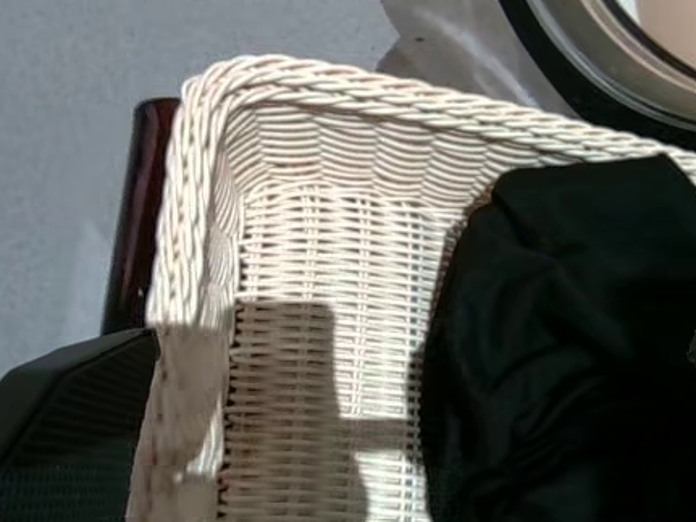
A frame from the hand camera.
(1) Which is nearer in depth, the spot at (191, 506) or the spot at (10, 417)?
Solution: Closer: the spot at (10, 417)
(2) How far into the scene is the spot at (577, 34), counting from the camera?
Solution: The depth is 319 mm.
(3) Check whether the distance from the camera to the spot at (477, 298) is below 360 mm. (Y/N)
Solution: Y
